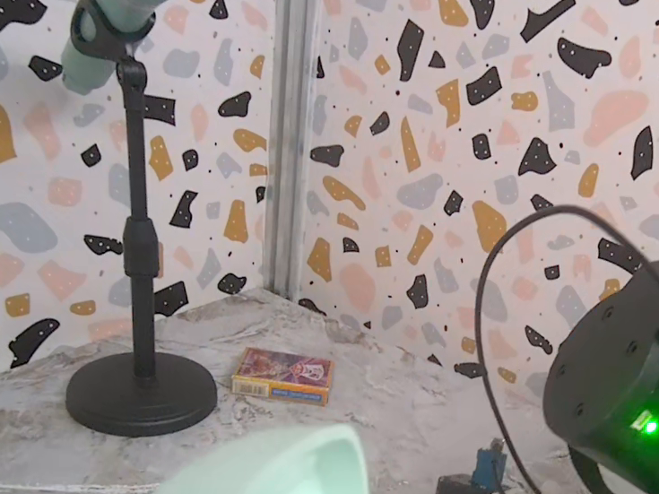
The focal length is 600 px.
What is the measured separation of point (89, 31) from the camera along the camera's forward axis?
51.1 cm

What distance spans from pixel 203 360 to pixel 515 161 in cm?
39.5

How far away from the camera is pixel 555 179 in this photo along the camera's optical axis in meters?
0.672

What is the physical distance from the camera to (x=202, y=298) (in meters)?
0.818

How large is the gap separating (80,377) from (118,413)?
0.213 ft

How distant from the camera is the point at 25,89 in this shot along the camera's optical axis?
60.8 cm

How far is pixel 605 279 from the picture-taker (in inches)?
25.45

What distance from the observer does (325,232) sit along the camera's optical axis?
86.7 centimetres

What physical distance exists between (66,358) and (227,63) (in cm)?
33.8

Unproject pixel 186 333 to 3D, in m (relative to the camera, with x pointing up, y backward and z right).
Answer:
(-0.094, -0.704, -0.145)

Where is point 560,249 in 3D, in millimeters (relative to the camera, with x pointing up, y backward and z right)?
(-1, -675, 266)

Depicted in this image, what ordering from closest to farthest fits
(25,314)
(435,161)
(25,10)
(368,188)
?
(25,10) < (25,314) < (435,161) < (368,188)

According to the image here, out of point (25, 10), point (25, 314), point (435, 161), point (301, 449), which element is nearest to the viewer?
point (301, 449)

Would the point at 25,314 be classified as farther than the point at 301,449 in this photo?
Yes

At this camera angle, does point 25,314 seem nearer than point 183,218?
Yes

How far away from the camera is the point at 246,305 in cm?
79.4

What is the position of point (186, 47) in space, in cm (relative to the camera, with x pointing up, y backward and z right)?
(17.6, -72.1, -12.9)

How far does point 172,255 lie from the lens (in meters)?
0.766

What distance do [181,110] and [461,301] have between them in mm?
361

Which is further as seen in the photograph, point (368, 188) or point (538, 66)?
point (368, 188)

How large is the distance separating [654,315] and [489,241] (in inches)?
21.84

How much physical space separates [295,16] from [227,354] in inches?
14.82

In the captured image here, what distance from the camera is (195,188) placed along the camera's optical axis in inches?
30.40
